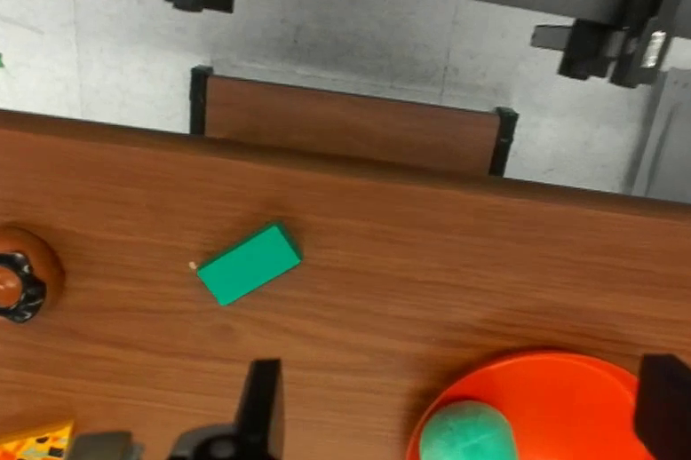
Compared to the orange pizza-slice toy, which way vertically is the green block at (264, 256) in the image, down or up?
up
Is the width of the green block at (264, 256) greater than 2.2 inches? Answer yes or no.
No.
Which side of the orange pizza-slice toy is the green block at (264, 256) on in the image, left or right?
right
